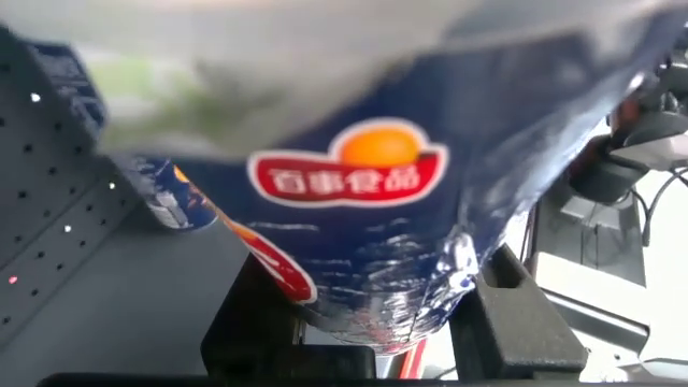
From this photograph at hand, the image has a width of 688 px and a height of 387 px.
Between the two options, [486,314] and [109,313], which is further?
[109,313]

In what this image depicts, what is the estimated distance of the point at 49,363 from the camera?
0.847 feet

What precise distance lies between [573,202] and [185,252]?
0.47 metres

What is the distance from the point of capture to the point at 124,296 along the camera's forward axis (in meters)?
0.29

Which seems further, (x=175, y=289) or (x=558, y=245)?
(x=558, y=245)

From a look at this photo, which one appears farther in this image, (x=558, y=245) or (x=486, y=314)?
(x=558, y=245)

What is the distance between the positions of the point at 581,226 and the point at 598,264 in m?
0.05

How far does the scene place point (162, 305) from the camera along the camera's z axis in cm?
29.1

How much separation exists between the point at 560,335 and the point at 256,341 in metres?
0.06

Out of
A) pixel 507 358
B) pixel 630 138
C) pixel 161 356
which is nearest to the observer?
pixel 507 358

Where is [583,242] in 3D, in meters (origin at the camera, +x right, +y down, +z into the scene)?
(0.297, 0.055, 0.432)

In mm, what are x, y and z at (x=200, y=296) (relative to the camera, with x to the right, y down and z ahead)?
(-122, 83, 298)

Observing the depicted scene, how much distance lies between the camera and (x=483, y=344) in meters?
0.07

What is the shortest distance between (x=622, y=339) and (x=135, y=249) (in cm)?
50.6

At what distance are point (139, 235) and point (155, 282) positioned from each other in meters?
0.05

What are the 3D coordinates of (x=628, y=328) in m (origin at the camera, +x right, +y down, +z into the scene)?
(0.307, 0.140, 0.374)

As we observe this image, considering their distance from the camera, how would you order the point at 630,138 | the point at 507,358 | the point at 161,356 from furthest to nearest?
1. the point at 630,138
2. the point at 161,356
3. the point at 507,358

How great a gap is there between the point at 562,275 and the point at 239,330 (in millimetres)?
435

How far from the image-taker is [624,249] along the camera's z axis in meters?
0.42

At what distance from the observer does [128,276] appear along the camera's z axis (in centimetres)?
30.4

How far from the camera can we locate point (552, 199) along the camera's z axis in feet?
1.53

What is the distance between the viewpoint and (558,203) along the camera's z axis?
0.46 m

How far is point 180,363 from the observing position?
0.26m
